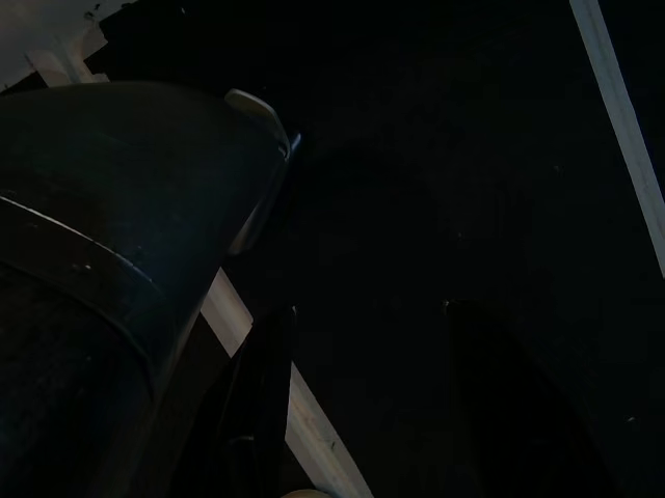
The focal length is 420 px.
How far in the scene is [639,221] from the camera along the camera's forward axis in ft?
1.595

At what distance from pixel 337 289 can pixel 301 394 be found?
14.1cm

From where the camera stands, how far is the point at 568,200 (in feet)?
1.588

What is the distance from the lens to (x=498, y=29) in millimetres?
453

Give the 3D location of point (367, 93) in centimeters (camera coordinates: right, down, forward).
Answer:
(3.9, -16.7, 46.3)

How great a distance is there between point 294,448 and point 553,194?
1.451ft

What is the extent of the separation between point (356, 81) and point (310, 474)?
48.6 centimetres

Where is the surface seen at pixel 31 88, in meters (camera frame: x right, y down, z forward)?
(-0.347, -0.180, 0.481)

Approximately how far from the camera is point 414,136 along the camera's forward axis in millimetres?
466

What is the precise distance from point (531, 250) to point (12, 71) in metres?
0.632

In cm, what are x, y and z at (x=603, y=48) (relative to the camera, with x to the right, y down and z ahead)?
(28.8, -20.9, 44.2)

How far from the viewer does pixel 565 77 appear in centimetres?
46.5

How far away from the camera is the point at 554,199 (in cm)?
48.3

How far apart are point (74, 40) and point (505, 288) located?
22.42 inches

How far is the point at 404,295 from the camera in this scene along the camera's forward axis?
0.492 metres

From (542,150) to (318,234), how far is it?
0.273 meters

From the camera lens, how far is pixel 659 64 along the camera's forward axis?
450 millimetres

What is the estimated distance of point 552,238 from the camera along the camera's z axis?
19.27 inches
